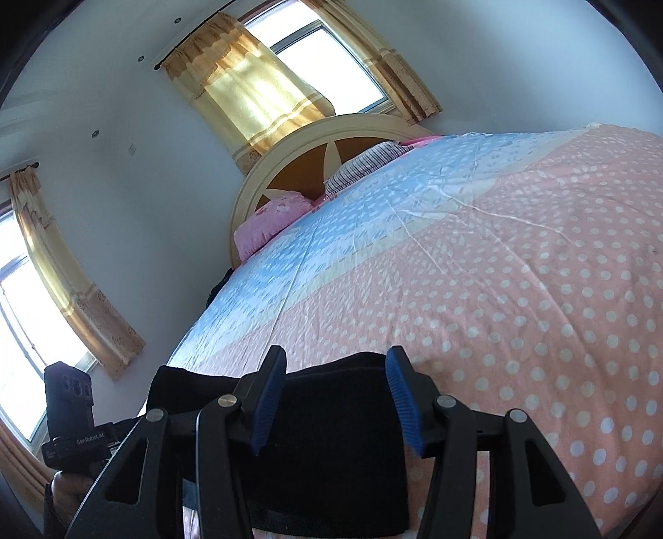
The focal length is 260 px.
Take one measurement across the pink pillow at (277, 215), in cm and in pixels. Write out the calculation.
True size ≈ 55.8 cm
Endpoints: (236, 247), (303, 195)
Apparent size = √((303 - 236)² + (247 - 195)²) = 85 px
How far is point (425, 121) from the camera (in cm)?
151.9
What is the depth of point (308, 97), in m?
1.52
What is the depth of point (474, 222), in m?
0.31
